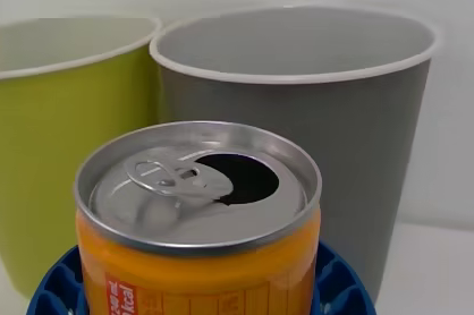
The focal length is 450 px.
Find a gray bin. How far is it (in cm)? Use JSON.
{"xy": [355, 94], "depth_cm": 24.4}
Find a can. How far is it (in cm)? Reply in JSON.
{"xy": [201, 273], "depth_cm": 8.6}
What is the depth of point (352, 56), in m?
0.398
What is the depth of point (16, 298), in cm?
41.2
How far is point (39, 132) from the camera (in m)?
0.319
